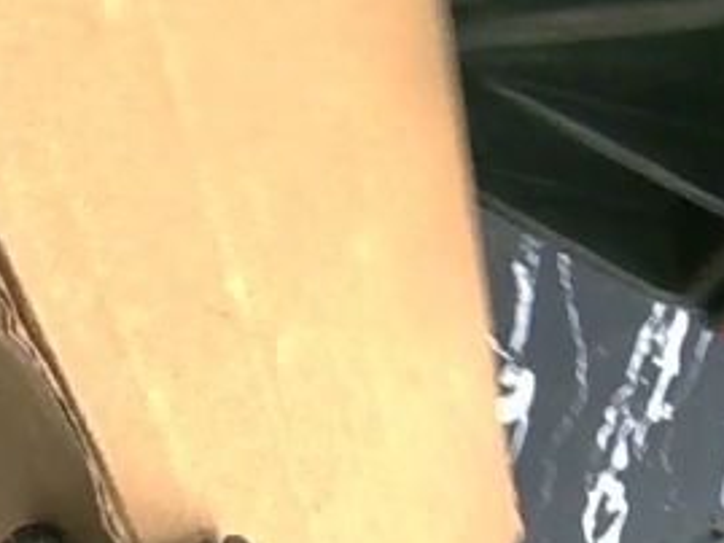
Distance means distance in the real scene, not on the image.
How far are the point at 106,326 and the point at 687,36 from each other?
98 mm

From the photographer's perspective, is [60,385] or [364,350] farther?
[364,350]

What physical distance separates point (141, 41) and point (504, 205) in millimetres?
97

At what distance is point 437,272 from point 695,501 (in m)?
0.300

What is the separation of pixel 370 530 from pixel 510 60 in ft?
0.248

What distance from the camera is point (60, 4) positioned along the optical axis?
119mm

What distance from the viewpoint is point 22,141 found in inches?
4.58

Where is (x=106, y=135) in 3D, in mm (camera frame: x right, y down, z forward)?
(-28, -15, 126)

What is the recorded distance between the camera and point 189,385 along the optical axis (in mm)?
141

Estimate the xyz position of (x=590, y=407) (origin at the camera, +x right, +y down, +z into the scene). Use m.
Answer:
(0.067, 0.042, 0.367)

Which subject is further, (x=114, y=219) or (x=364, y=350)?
(x=364, y=350)

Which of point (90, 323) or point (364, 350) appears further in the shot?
point (364, 350)

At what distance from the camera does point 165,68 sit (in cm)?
13.3

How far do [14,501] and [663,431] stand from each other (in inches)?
12.00

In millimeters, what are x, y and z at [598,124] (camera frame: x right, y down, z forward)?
(35, -22, 193)

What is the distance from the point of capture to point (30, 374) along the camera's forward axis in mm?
122

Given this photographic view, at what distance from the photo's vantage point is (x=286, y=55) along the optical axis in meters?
0.151

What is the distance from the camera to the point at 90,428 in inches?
5.01

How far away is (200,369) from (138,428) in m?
0.012

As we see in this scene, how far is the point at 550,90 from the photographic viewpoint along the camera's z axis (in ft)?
0.633

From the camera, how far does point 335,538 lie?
6.88 inches
